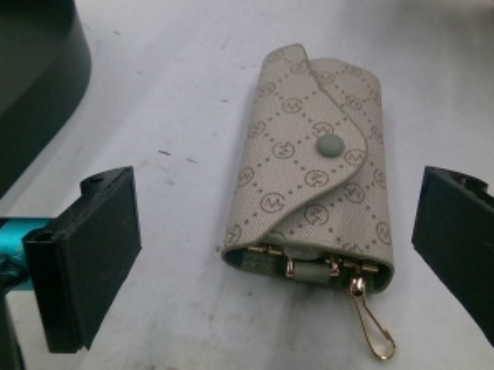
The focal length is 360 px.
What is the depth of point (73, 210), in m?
0.078
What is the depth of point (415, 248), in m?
0.103
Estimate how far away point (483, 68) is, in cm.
22.0
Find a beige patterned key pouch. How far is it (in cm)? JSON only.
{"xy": [309, 223], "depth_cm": 12.3}
